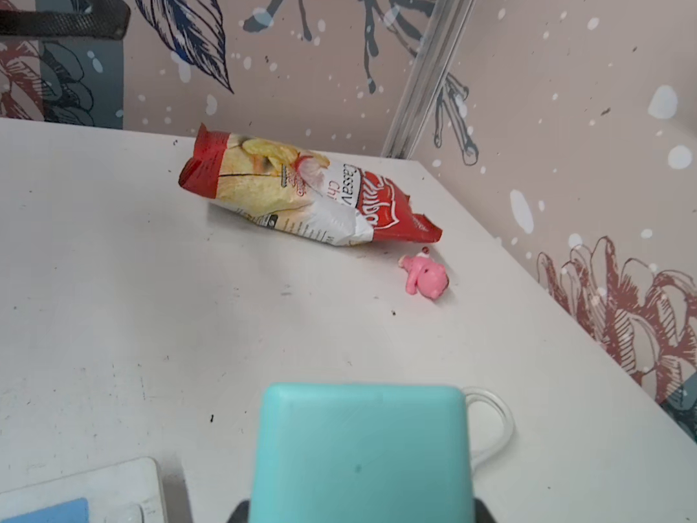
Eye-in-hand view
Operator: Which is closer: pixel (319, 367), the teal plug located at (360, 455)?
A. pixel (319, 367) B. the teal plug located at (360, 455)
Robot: B
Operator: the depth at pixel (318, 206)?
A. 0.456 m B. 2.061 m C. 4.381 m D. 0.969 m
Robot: A
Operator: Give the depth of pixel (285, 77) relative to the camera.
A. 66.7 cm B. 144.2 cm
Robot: A
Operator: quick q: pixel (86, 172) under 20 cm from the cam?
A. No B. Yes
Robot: A
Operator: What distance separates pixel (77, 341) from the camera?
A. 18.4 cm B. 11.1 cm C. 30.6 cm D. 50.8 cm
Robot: C
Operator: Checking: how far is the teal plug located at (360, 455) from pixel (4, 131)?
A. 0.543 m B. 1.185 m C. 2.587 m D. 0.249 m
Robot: A
